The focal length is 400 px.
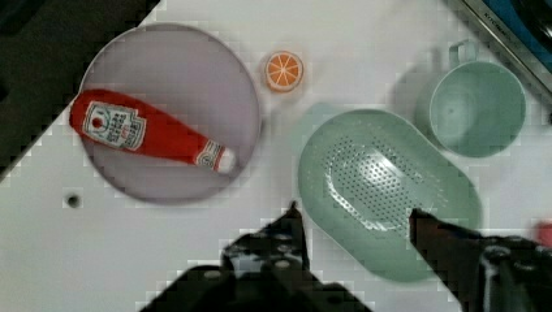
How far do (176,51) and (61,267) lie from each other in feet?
1.118

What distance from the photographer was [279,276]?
10.3cm

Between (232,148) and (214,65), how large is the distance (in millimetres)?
117

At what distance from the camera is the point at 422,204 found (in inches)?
21.00

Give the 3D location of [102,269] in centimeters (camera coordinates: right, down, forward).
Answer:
(-25.2, 16.6, 56.5)

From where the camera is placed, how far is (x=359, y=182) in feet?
1.761

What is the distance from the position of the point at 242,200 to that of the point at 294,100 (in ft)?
0.524

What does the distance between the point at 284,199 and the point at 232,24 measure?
25.9 cm

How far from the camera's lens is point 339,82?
568mm

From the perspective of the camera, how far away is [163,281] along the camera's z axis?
566 mm

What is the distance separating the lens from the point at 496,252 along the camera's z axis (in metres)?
0.122

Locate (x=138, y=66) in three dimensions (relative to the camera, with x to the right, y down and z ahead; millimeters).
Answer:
(-196, -116, 551)

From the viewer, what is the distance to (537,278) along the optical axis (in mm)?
104

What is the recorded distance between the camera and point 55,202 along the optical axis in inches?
22.07

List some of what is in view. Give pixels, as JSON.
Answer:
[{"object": "cup", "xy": [478, 108]}, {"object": "ketchup bottle", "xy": [146, 134]}]
